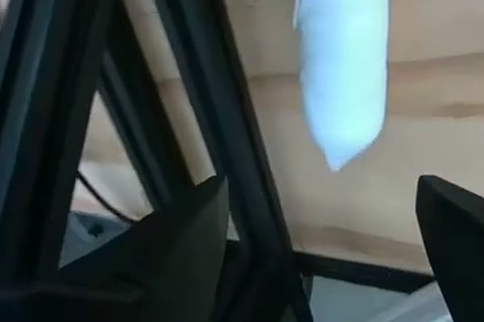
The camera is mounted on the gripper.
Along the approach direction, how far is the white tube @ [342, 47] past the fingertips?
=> 44 millimetres in the pointing direction.
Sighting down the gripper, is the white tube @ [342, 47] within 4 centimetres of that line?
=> yes
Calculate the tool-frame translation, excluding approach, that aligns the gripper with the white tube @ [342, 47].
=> You'd move 8 millimetres to the right and 28 millimetres up.
